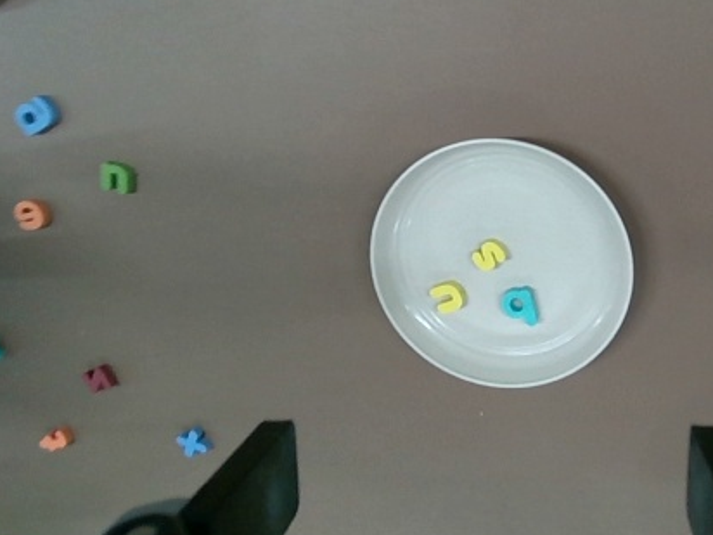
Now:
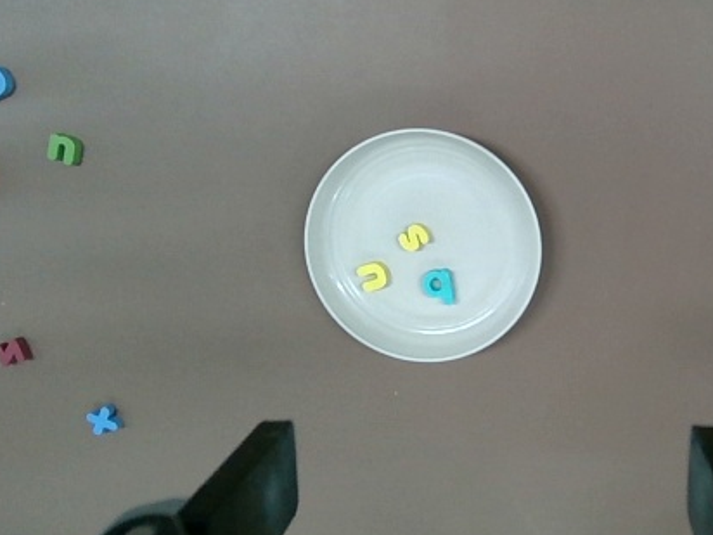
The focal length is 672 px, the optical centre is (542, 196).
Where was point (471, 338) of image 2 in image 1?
[559, 360]
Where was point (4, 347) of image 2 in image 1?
[90, 374]
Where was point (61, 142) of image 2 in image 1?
[113, 171]
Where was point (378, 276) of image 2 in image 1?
[453, 297]
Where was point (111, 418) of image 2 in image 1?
[200, 440]
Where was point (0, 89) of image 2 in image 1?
[45, 119]
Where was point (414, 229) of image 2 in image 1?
[488, 246]
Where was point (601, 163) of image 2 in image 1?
[697, 162]
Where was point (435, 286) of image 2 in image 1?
[515, 306]
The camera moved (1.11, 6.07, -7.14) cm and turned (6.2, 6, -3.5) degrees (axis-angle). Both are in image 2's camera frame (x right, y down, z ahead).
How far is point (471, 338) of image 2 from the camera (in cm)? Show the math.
Same point in image 1: (559, 360)
Lens distortion: small
Corrected for the turn = (559, 360) rotated by (-6.2, -6, 3.5) degrees = (475, 439)
Parallax in y = 439 - 338 = 101 px
Pixels from centre = 439 - 196 = 243 px
Depth = (focal length · move down - pixels from centre · move ahead) / parallax = (672 · 6.07 - 243 · (-7.14)) / 101 = (4079.04 - (-1735.02)) / 101 = 5814.06 / 101 = 57.6 cm
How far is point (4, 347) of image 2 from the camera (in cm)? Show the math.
Same point in image 1: (90, 374)
Lens distortion: too large to triangulate
Depth by eye ≈ 60.9 cm
